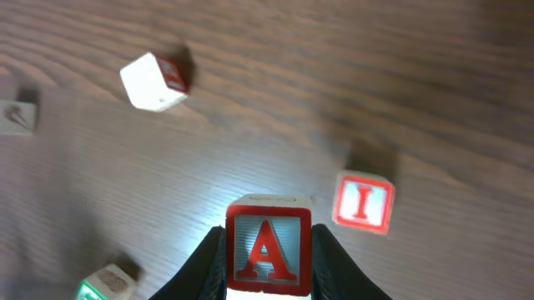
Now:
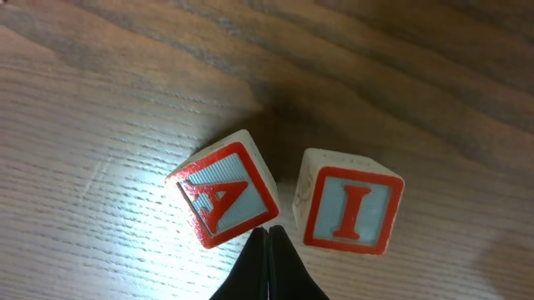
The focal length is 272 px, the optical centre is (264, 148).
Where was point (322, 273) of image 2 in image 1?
[356, 257]
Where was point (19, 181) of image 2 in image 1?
[181, 186]
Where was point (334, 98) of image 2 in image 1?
[358, 140]
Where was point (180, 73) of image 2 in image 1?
[269, 128]
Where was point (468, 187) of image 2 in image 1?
[461, 201]
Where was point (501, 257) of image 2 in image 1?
[499, 257]
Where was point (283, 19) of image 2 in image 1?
[326, 97]
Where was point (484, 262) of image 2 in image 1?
[484, 260]
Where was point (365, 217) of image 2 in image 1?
[371, 207]
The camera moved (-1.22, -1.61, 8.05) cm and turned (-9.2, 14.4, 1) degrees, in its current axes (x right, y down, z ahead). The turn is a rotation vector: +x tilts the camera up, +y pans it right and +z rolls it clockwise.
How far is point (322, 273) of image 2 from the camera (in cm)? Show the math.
Same point in image 1: (356, 257)
Lens distortion: small
Without the rotation = (356, 257) rotated by (9.2, -14.4, -1) degrees = (283, 204)
Shift in y = 204 - 273 = -69 px
Pixels from centre = 204 - 148 = 56 px
Depth = (focal length · move down - pixels from centre · move ahead) / shift = (272 · (-1.61) - 56 · 8.05) / (-69) = (-437.92 - 450.8) / (-69) = -888.72 / (-69) = 12.9 cm
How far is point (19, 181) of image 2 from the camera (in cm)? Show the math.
Same point in image 1: (181, 186)
Lens distortion: small
Without the rotation = (181, 186) rotated by (9.2, -14.4, -1) degrees = (100, 146)
Shift in x = 100 - 19 = 81 px
Pixels from centre = 100 - 264 = -164 px
Depth = (focal length · move right - pixels from centre · move ahead) / shift = (272 · (-1.22) - (-164) · 8.05) / 81 = (-331.84 - (-1320.2)) / 81 = 988.36 / 81 = 12.2 cm
